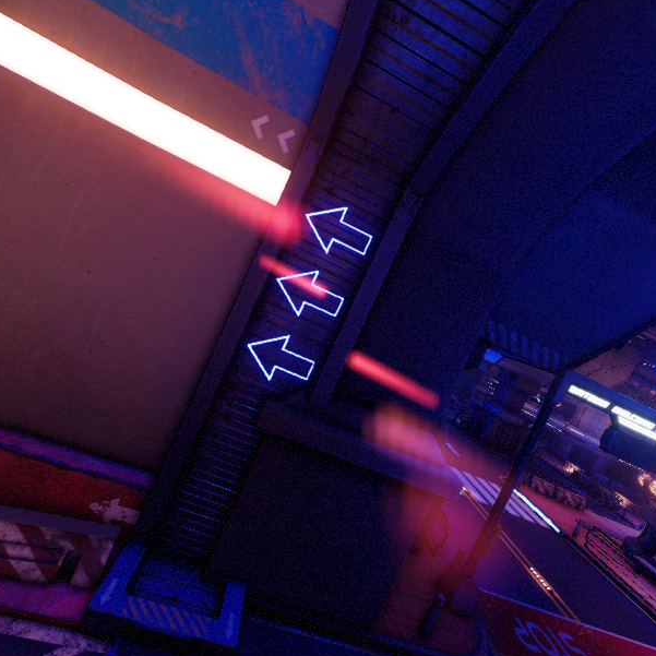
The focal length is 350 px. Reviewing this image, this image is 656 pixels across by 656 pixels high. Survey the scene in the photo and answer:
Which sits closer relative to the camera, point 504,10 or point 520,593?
point 504,10

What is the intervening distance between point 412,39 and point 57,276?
7551mm

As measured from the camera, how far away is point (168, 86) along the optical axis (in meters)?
6.39

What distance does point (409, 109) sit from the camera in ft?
19.4

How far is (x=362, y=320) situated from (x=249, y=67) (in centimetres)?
504

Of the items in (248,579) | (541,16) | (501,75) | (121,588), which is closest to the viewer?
(541,16)

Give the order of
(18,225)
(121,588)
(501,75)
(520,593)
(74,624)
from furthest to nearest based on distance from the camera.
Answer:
(520,593) → (18,225) → (121,588) → (74,624) → (501,75)

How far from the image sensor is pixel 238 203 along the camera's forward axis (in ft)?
23.6

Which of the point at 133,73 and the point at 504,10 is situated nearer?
the point at 504,10

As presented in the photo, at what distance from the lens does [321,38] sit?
222 inches

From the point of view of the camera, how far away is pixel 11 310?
688 centimetres

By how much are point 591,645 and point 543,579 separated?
2730 millimetres

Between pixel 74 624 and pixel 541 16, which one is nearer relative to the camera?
pixel 541 16

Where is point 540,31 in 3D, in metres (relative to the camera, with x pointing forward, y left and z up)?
(4.29, -2.71, 3.77)

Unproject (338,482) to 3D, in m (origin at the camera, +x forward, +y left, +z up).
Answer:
(7.30, -0.24, -3.20)

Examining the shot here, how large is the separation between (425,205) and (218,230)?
427 cm

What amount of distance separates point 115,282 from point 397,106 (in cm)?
633

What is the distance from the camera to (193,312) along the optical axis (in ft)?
24.4

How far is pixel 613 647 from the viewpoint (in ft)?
37.4

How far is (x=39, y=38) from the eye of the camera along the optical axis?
6.35m

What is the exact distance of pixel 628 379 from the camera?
1200 inches

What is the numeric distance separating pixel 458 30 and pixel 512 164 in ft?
8.18

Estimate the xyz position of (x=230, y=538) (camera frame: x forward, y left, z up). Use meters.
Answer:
(7.20, 1.95, -4.25)
